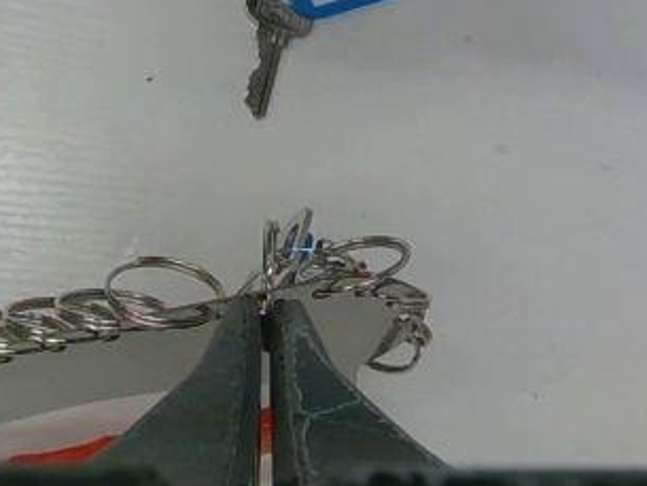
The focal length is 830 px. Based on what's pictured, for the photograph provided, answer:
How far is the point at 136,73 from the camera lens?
0.832 feet

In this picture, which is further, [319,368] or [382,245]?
[382,245]

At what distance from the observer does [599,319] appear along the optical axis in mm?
294

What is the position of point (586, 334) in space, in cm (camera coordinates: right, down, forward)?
(9.0, 3.1, 29.1)

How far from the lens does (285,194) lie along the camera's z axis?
0.861 ft

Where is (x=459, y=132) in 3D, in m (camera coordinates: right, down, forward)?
(0.047, -0.039, 0.292)

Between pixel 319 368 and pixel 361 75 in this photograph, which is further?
pixel 361 75

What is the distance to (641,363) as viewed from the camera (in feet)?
0.973

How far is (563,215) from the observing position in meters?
0.299

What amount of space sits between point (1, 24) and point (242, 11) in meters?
0.077

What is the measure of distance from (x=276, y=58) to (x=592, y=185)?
12.5 cm

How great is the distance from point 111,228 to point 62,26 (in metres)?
0.065

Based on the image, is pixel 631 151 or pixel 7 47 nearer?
pixel 7 47

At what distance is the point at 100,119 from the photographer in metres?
0.246

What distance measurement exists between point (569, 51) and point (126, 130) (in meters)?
0.173

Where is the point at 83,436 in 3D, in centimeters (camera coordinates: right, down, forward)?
(-6.5, 5.3, 22.4)

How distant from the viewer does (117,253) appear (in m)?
0.239

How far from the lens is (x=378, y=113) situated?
0.281m

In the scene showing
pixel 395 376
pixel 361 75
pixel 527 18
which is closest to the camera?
pixel 395 376

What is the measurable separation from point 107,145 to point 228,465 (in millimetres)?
184

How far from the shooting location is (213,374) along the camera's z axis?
105 mm

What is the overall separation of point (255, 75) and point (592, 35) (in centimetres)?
14.1

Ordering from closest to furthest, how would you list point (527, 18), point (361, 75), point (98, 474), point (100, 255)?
point (98, 474) → point (100, 255) → point (361, 75) → point (527, 18)
